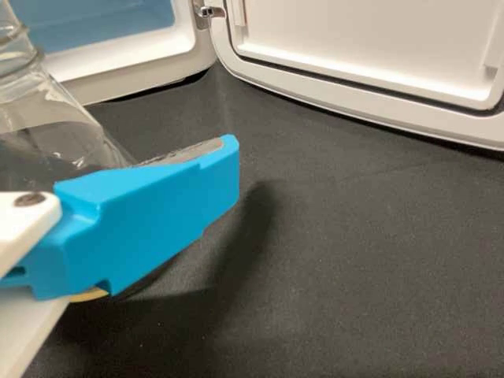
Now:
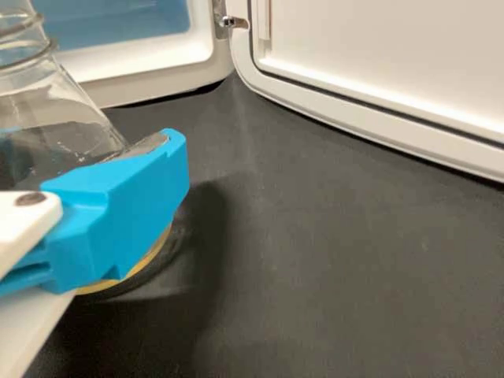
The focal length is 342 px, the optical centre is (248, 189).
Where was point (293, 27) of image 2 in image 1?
[266, 12]
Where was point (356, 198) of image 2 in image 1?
[330, 170]
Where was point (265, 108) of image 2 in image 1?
[248, 93]
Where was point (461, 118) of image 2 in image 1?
[424, 87]
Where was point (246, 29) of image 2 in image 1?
[224, 17]
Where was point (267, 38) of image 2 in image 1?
[243, 24]
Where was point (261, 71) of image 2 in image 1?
[241, 57]
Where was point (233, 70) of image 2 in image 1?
[216, 58]
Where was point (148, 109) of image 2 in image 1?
[137, 102]
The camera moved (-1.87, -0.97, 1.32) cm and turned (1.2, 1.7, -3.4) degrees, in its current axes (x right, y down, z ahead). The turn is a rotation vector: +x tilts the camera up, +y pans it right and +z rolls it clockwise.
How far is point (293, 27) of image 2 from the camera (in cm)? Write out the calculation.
In image 1: (266, 12)
Lens distortion: small
With the camera's turn undone = (266, 12) rotated by (-1.2, -1.7, 3.4) degrees = (266, 22)
Shift in x = 266 - 293 = -27 px
Pixels from centre = 266 - 248 = 18 px
Depth = (focal length · move right - pixels from centre · move ahead) / shift = (342 · (-1.87) - 18 · 1.32) / (-27) = (-639.54 - 23.76) / (-27) = -663.3 / (-27) = 24.6 cm
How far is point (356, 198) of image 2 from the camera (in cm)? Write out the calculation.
In image 1: (330, 170)
Lens distortion: small
With the camera's turn undone = (330, 170) rotated by (-1.2, -1.7, 3.4) degrees = (320, 182)
Shift in x = 320 - 356 = -36 px
Pixels from centre = 320 - 248 = 72 px
Depth = (focal length · move right - pixels from centre · move ahead) / shift = (342 · (-1.87) - 72 · 1.32) / (-36) = (-639.54 - 95.04) / (-36) = -734.58 / (-36) = 20.4 cm
